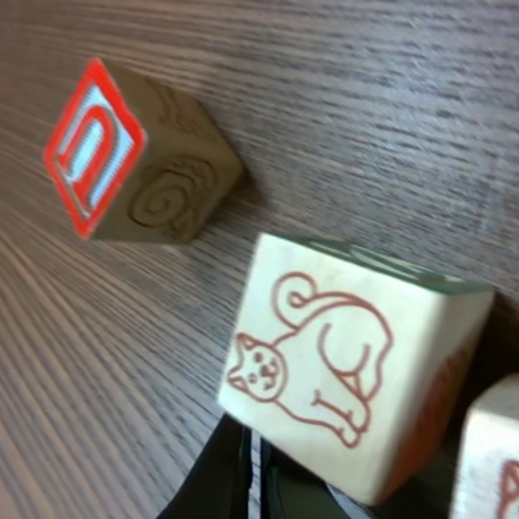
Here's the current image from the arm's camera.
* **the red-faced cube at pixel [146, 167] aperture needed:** 42 mm
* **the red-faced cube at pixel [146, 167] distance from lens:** 95 mm
